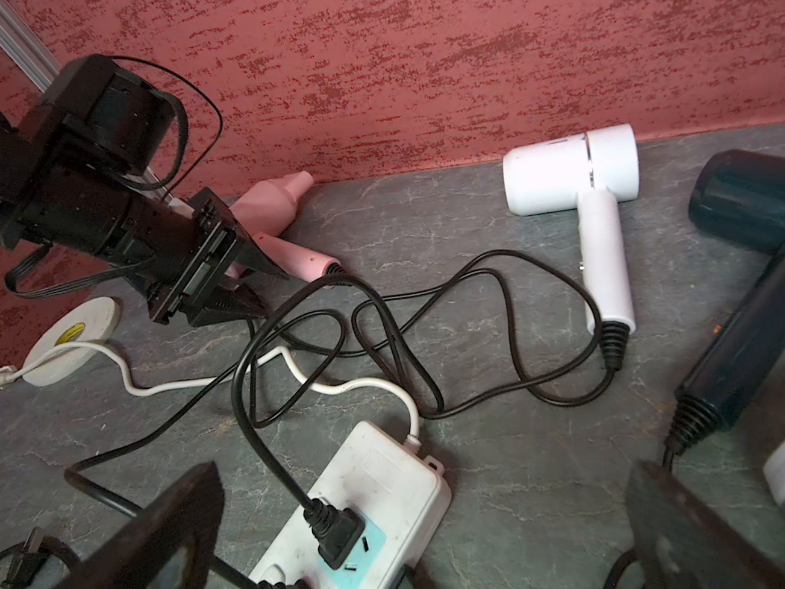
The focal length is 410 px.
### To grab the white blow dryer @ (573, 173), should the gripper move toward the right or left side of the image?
Right

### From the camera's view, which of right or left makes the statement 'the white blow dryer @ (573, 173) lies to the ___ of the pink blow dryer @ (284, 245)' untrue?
Left

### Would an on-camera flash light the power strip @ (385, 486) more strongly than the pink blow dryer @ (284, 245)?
Yes

